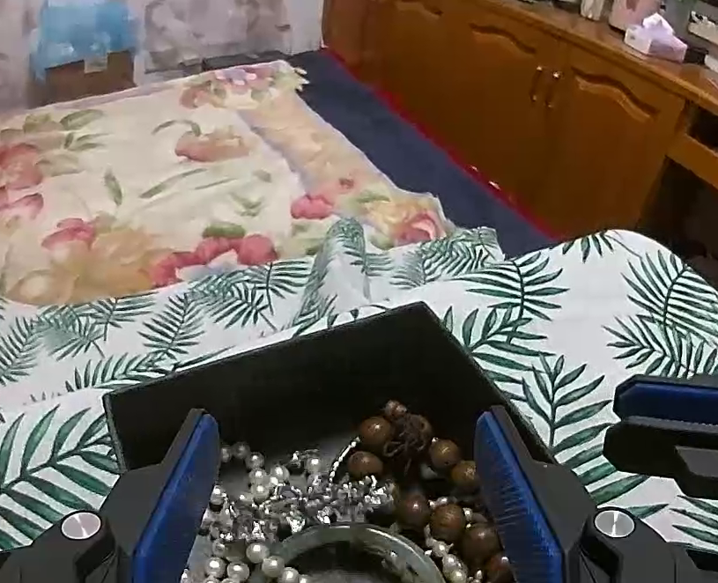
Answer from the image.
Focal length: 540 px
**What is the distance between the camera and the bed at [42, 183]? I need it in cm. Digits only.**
83.6

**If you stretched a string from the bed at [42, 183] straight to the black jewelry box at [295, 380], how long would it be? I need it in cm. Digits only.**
86.4

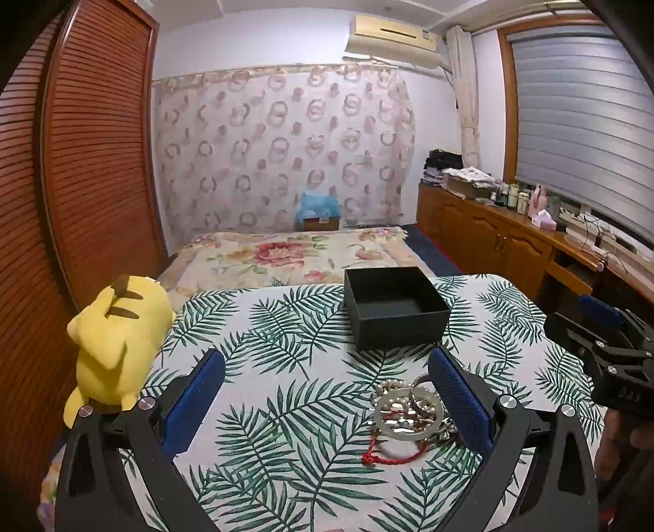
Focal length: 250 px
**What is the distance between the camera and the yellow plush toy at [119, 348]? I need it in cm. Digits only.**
38.6

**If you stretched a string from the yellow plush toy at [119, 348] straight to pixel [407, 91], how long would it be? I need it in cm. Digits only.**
260.3

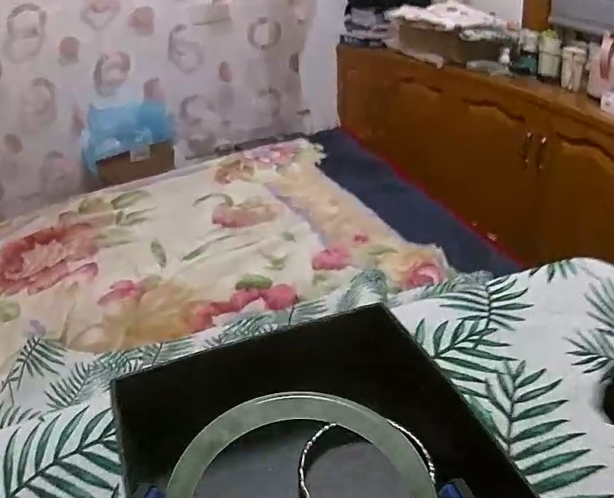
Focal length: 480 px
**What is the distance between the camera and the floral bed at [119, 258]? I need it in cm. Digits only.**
93.9

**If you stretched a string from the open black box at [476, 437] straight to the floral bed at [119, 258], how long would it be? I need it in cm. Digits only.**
90.2

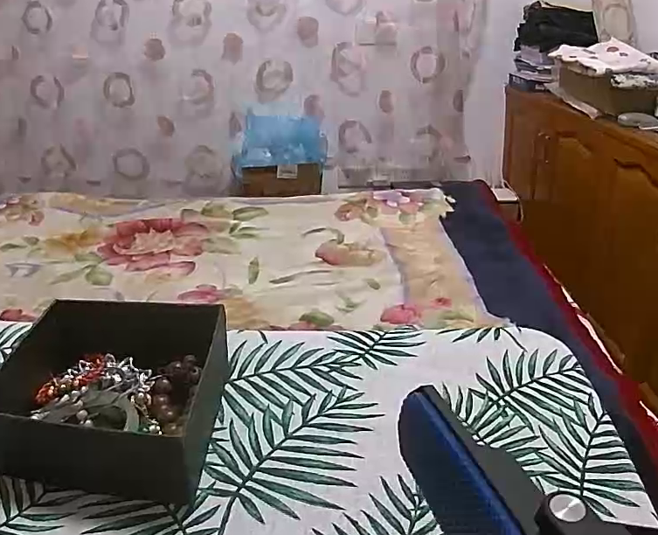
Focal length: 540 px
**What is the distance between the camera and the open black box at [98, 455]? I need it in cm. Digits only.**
25.0

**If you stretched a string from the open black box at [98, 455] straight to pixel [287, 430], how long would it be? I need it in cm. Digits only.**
12.2

